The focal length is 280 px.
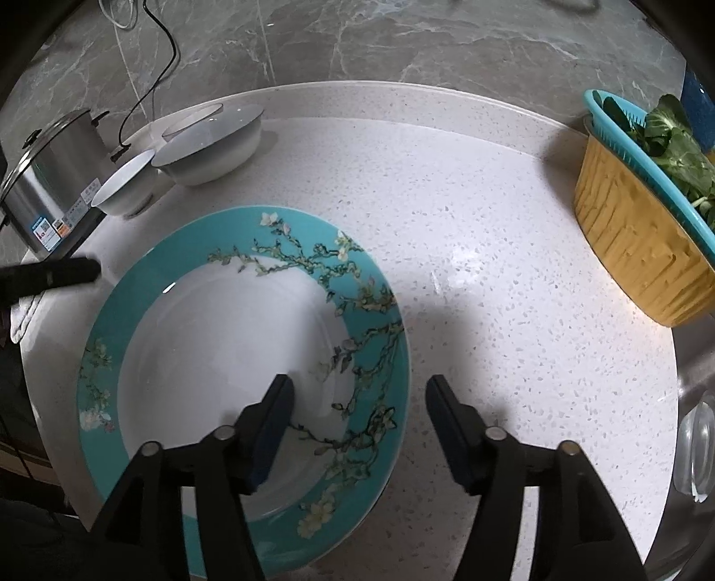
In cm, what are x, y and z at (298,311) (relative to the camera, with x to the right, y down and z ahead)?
(-3.9, 0.1, 17.6)

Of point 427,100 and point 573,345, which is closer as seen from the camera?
point 573,345

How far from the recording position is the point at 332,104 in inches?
12.57

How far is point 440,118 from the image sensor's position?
0.28 meters

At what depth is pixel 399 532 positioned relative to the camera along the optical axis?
0.11 meters

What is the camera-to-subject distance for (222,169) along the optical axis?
10.01 inches

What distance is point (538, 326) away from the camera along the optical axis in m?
0.16

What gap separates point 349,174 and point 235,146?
0.13 metres

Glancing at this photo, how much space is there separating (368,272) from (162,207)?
31.2 centimetres

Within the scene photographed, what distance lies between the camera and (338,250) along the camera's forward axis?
0.16m

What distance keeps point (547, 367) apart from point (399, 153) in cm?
26.8

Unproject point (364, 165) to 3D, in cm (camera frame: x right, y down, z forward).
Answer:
(0.6, -15.8, 27.4)

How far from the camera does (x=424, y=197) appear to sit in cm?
24.0

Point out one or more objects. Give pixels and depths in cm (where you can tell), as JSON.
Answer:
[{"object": "yellow basket", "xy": [639, 237]}, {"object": "sink", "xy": [693, 400]}, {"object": "large teal plate", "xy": [215, 349], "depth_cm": 17.7}, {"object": "steel rice cooker", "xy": [54, 179]}, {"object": "speckled white counter", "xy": [469, 224], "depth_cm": 21.8}]

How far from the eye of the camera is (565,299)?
6.72 inches

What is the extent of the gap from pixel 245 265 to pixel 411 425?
0.16m

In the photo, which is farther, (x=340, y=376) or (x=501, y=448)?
(x=340, y=376)

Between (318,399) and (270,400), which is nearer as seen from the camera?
(270,400)
